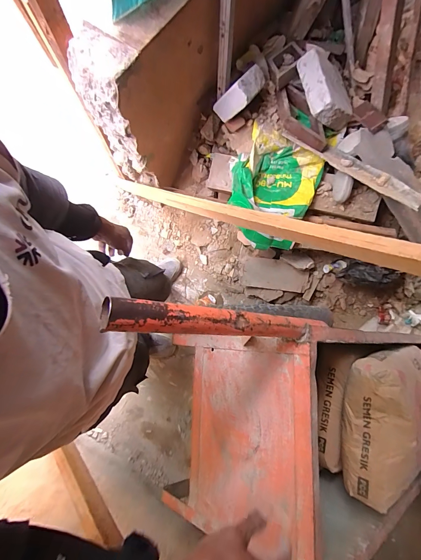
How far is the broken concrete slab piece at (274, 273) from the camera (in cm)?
140.1
